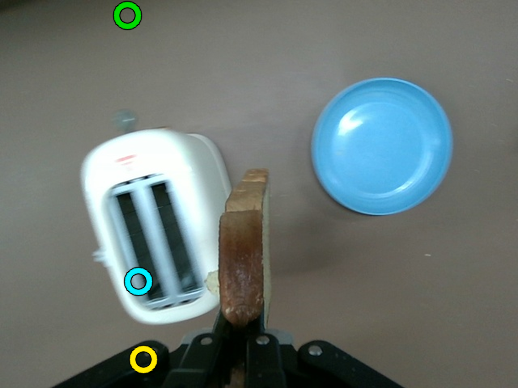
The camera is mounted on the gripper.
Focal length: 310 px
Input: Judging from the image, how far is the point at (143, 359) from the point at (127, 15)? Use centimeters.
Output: approximately 51.9 centimeters
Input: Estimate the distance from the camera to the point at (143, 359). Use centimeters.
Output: approximately 10.4 centimeters
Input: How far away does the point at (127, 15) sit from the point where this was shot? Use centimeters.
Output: approximately 46.9 centimeters
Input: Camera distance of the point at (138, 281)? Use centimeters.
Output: approximately 35.2 centimeters
